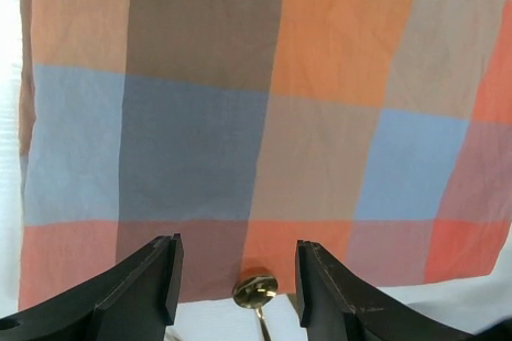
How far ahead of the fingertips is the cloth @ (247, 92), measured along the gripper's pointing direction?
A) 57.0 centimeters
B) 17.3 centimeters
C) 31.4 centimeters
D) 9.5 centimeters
B) 17.3 centimeters
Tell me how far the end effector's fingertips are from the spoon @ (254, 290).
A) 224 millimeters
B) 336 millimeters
A) 224 millimeters
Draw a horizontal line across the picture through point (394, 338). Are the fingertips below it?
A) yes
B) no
B) no
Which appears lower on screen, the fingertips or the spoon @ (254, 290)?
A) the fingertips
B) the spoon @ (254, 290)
B) the spoon @ (254, 290)
